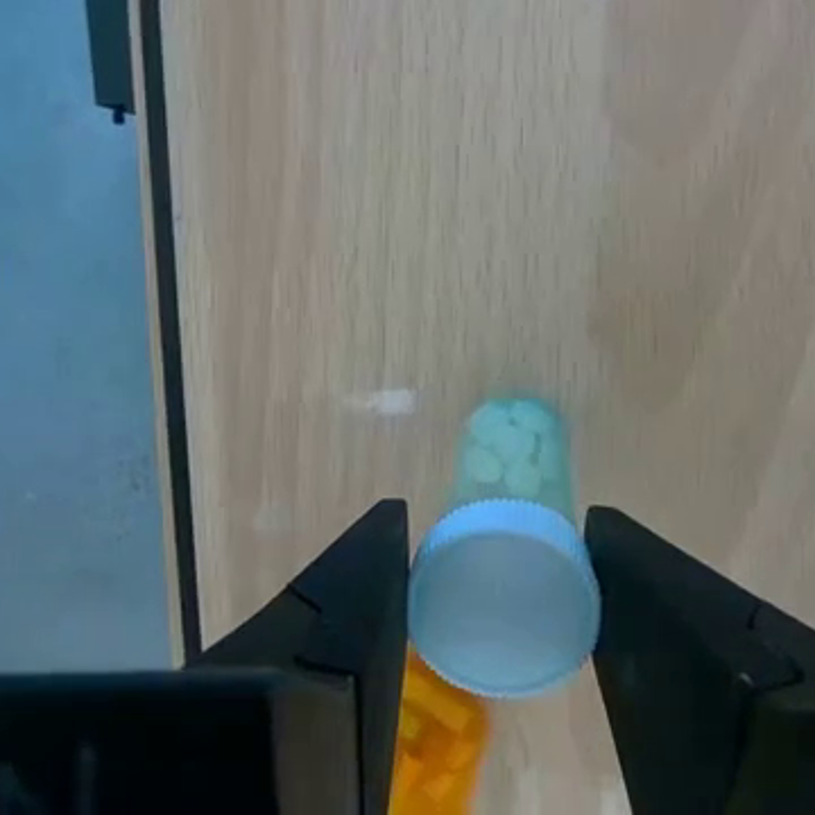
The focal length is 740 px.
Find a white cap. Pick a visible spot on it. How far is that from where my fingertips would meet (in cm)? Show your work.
Where the fingertips would meet: at (508, 544), depth ~ 11.0 cm
White cap: at (503, 578), depth ~ 9.2 cm
Ahead = object depth - fingertip depth = 9.2 - 11.0 = -1.8 cm
Right of the fingertips ~ -0.2 cm
Down from the fingertips ~ 0.1 cm
Straight-line distance = sqrt(ahead**2 + right**2 + down**2) = sqrt((-1.8)**2 + (-0.2)**2 + 0.1**2) = 1.8 cm
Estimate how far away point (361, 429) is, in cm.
16.6
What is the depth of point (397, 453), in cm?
16.6
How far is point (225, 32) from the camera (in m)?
0.15
